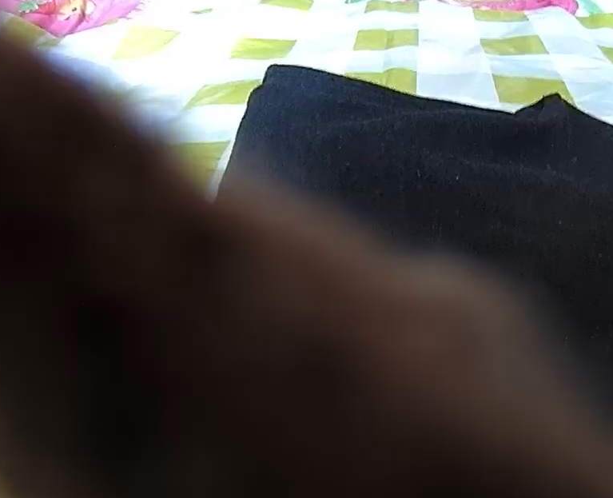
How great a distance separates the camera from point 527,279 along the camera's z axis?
0.192 metres

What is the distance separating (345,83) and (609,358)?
6.83 inches

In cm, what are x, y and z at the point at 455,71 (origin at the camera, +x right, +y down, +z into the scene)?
(10.9, -14.1, 44.0)

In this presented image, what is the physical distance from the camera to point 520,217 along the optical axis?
21.1 cm

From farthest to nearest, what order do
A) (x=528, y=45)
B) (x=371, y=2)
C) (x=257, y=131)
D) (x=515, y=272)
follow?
(x=371, y=2)
(x=528, y=45)
(x=257, y=131)
(x=515, y=272)

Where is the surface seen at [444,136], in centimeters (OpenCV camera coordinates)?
(5.6, -4.9, 24.5)

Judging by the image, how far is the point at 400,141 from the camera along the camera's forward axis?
0.773 feet

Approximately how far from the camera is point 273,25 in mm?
571

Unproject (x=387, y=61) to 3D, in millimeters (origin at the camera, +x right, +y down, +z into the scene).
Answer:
(60, -153, 464)

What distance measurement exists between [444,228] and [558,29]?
0.431m

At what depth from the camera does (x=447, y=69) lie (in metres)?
0.444

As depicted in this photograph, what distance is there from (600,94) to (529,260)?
0.276 metres

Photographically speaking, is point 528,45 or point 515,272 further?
point 528,45

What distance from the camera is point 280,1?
611 mm

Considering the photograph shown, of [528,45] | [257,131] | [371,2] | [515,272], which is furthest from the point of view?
[371,2]

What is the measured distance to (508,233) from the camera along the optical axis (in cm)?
20.6

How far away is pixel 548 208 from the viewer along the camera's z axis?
0.216 m

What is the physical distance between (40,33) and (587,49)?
22.92 inches

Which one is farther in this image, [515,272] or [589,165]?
[589,165]

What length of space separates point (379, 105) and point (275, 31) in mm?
344

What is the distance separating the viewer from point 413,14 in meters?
0.575

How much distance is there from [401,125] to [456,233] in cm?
6.1

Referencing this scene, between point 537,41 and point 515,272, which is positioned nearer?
point 515,272
